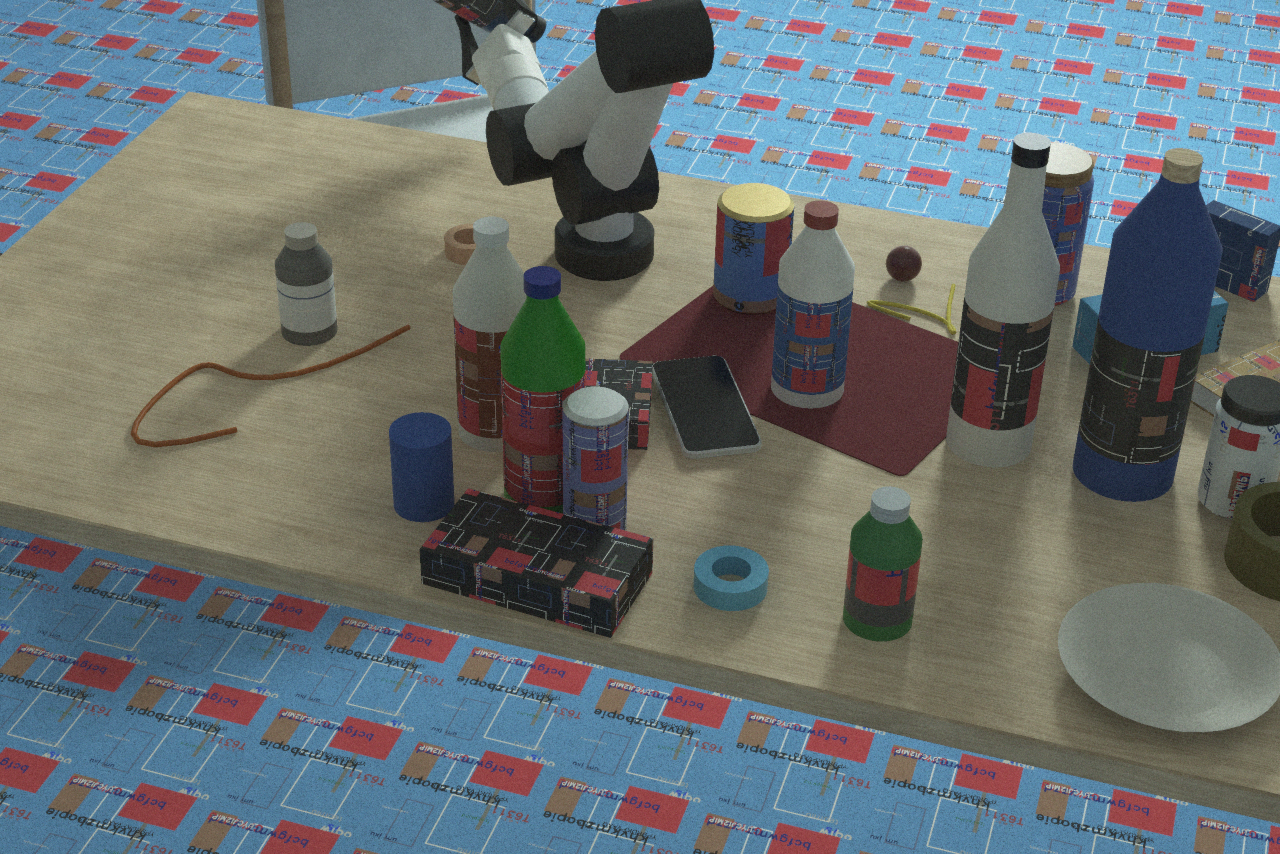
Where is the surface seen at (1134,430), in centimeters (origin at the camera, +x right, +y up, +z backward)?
(41.7, -0.3, -171.7)

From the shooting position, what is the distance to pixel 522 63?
82.88 inches

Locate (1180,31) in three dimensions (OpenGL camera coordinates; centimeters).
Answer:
(119.4, 87.3, -449.8)

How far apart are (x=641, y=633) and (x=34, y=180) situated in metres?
2.598

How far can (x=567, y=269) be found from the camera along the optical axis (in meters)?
2.047

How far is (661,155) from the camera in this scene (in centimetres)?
398.1

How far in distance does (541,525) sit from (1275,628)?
1.949 ft

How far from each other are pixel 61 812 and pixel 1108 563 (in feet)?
4.734

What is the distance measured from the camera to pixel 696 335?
77.17 inches

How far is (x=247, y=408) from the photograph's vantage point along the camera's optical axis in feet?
6.068

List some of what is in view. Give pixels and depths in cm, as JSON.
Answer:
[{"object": "box", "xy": [537, 562], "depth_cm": 161.8}]

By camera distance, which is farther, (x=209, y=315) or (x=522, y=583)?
(x=209, y=315)

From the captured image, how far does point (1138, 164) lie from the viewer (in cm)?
398.6

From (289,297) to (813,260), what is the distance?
0.496 meters

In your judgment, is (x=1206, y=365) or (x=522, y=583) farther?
(x=1206, y=365)

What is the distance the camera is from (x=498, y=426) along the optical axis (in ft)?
5.860

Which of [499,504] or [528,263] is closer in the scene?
[499,504]

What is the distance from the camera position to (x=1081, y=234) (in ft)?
6.481
